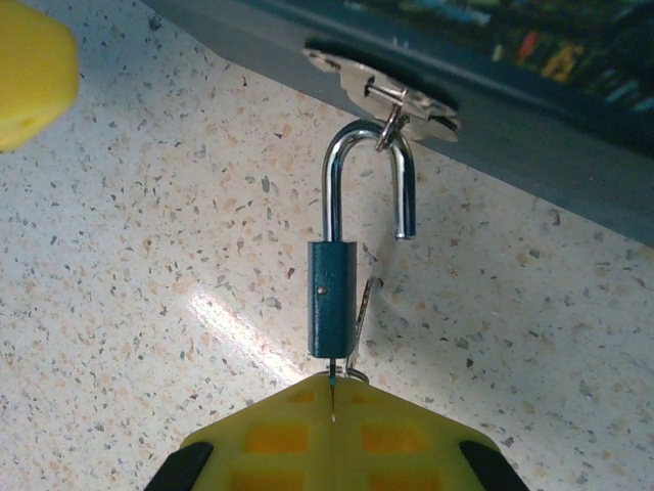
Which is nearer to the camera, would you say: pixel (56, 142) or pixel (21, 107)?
pixel (21, 107)
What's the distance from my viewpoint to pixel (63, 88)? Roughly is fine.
0.08 m
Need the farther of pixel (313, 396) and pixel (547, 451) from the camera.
pixel (547, 451)
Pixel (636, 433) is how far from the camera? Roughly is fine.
0.10 m
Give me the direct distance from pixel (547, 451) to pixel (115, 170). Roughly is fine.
0.17 m
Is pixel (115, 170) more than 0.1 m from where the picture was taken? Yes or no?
yes
